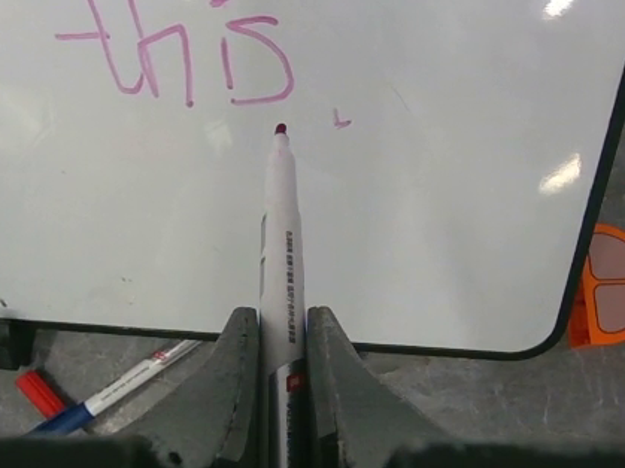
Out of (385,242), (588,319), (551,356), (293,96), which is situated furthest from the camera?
(551,356)

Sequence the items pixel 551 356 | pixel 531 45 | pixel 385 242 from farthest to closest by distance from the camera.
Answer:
pixel 551 356 → pixel 385 242 → pixel 531 45

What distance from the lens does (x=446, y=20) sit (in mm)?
247

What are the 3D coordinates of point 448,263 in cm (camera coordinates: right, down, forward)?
(6.3, 1.4, 30.4)

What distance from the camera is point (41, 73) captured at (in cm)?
27.6

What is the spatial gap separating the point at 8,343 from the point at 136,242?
100mm

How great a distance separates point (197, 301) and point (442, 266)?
0.410 ft

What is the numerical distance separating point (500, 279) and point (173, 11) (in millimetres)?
187

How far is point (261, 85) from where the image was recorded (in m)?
0.269

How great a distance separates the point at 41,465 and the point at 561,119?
261mm

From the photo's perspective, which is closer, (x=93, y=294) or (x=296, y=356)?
(x=296, y=356)

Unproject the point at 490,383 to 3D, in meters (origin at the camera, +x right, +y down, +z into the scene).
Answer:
(0.097, 0.083, 0.355)

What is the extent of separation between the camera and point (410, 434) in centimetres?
7.8

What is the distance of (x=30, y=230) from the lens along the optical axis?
0.320 metres

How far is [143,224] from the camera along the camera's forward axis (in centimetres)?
31.1

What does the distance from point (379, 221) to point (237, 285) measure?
0.263 ft

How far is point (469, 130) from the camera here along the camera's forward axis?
10.56 inches

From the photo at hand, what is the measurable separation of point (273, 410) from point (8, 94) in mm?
234

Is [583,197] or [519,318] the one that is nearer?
[583,197]

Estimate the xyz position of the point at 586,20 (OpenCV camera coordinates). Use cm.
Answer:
(10.0, -7.8, 24.0)

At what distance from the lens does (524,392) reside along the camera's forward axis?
35.3 centimetres

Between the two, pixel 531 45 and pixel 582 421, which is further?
pixel 582 421

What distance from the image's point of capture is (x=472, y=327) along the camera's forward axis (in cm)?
32.2
